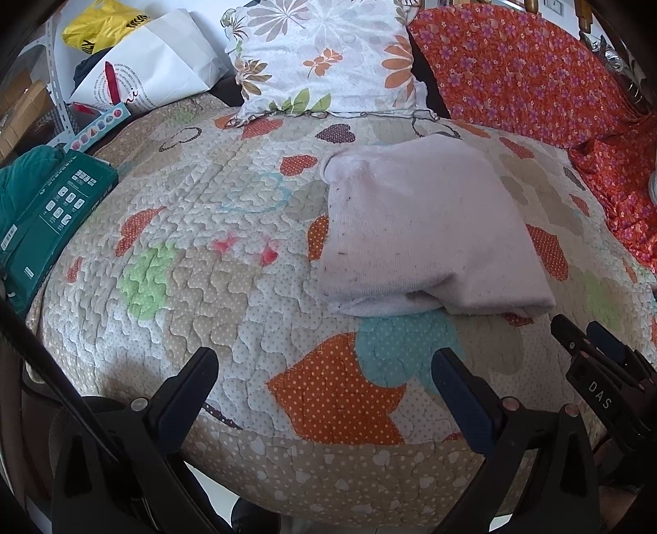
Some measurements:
**Compare pixel (x=126, y=212) with pixel (x=431, y=442): which one is closer to the camera?
A. pixel (x=126, y=212)
B. pixel (x=431, y=442)**
B

**How far is pixel (x=126, y=212) from pixel (x=440, y=290)?
A. 30 cm
B. 44 cm**
B

**Is it the case that pixel (x=517, y=162) lies farther from the camera than pixel (x=440, y=290)?
A. Yes
B. No**
A

**Is it pixel (x=354, y=337) or pixel (x=469, y=183) that's farther from the camera?
A. pixel (x=354, y=337)
B. pixel (x=469, y=183)**
B

**From this vantage point, how far off is pixel (x=384, y=456)?
A. 29 cm
B. 14 cm
C. 120 cm
D. 59 cm**
B

